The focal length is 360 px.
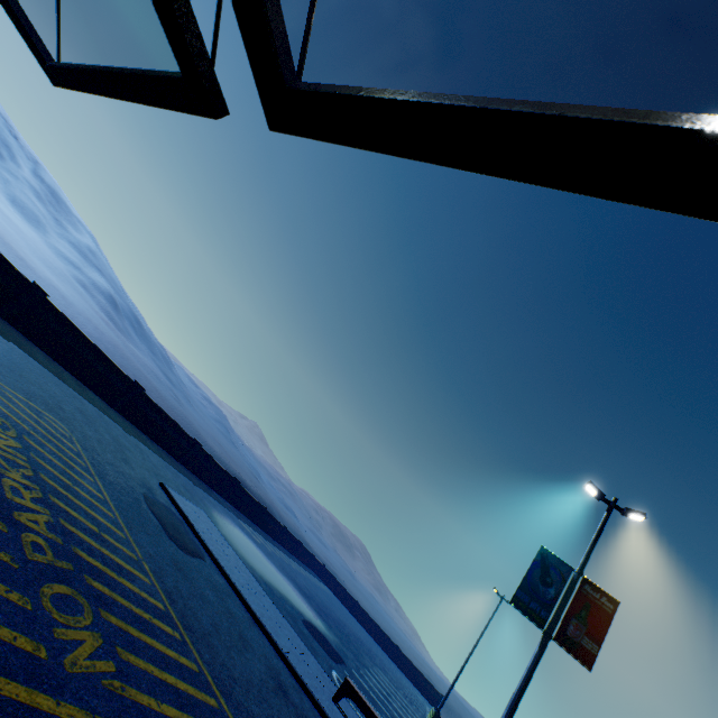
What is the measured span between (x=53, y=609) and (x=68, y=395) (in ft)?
33.6

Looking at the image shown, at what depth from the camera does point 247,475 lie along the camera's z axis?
51.2 m

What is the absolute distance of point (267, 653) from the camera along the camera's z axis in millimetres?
8703

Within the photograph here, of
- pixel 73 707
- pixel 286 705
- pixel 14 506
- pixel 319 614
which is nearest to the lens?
pixel 73 707

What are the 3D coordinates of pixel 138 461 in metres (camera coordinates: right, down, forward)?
(-7.95, 3.70, 12.95)

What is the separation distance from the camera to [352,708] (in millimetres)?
10750

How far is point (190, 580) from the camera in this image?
816 centimetres

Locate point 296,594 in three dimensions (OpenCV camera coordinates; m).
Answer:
(-3.48, 13.12, 20.05)

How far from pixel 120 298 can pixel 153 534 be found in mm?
59352

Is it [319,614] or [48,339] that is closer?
[48,339]

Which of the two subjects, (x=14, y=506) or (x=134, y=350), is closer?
(x=14, y=506)

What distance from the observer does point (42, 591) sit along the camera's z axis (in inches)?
161

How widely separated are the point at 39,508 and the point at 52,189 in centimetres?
7237

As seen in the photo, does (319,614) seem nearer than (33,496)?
No

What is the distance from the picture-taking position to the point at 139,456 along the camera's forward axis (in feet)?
45.4

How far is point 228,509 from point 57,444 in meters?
17.7

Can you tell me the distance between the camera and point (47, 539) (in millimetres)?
4938

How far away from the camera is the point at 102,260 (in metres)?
59.3

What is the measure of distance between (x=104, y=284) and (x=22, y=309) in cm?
4552

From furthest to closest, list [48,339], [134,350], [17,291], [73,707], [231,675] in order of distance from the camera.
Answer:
[134,350] → [48,339] → [17,291] → [231,675] → [73,707]

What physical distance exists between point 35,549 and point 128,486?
18.7 ft

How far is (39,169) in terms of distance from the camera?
2208 inches

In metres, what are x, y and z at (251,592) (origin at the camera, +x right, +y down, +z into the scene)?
(-3.39, 7.40, 11.36)
